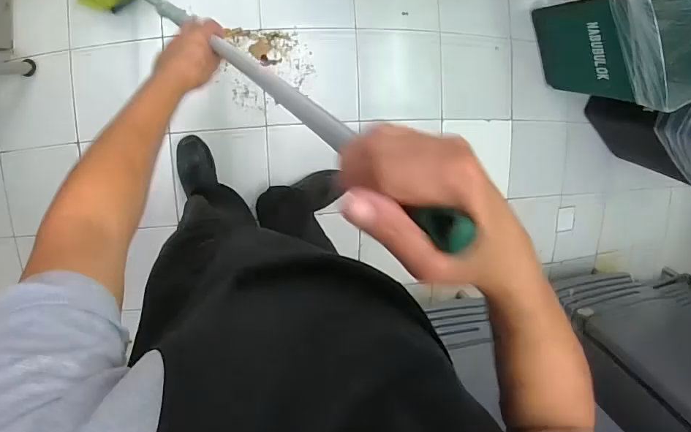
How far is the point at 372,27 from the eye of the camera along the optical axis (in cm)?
139.3

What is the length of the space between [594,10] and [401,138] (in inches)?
52.33

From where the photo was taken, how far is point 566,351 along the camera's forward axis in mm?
338

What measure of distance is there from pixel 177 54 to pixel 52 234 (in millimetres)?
314

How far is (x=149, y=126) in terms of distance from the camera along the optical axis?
1.422 feet

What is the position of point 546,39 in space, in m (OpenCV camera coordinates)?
(0.776, -0.640, 1.480)

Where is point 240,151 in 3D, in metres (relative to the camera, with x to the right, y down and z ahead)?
(-0.320, -0.198, 1.354)

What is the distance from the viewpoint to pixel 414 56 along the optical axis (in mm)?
1455

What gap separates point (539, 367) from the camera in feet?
1.084

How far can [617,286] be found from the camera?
1.625 meters

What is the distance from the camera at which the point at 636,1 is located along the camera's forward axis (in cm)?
96.1

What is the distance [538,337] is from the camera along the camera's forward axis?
0.319m

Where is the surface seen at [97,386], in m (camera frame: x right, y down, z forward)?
(-0.131, 0.095, 0.205)

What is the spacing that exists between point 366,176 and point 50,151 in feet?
4.291

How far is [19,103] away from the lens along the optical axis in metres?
1.124
